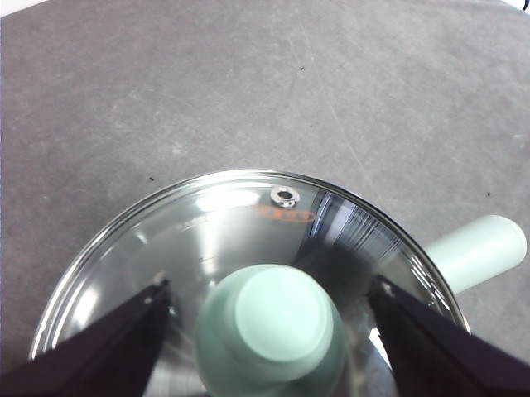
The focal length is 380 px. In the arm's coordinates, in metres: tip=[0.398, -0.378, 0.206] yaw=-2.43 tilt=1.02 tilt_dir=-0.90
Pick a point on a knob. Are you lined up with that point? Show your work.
Knob: at (277, 323)
Where the gripper would land if lowered straight down: (274, 289)
Error right in the image: about -0.001 m
Error up in the image: about -0.016 m
Image right, in the arm's axes = (cos(yaw), sin(yaw)) = (cos(-2.43), sin(-2.43)) = (-0.757, -0.653)
Image up, in the arm's axes = (-sin(yaw), cos(yaw)) = (0.653, -0.757)
Move = error right * image right + error up * image up = -0.001 * (-0.757, -0.653) + (-0.016) * (0.653, -0.757) = (-0.010, 0.013) m
New position = tip + move = (0.398, -0.378) + (-0.010, 0.013) = (0.388, -0.365) m
Distance to move = sqrt((-0.010)^2 + 0.013^2) = 0.016 m
Lined up (within 0.02 m)? 0.016 < 0.02, so yes
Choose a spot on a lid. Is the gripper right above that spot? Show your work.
Lid: at (248, 223)
Where the gripper would land if lowered straight down: (274, 289)
Error right in the image: about -0.009 m
Error up in the image: about 0.040 m
Image right, in the arm's axes = (cos(yaw), sin(yaw)) = (cos(-2.43), sin(-2.43)) = (-0.757, -0.653)
Image up, in the arm's axes = (-sin(yaw), cos(yaw)) = (0.653, -0.757)
Move = error right * image right + error up * image up = -0.009 * (-0.757, -0.653) + 0.040 * (0.653, -0.757) = (0.033, -0.024) m
New position = tip + move = (0.398, -0.378) + (0.033, -0.024) = (0.431, -0.402) m
Distance to move = sqrt(0.033^2 + (-0.024)^2) = 0.041 m
Lined up (within 0.02 m)? 0.041 >= 0.02, so no
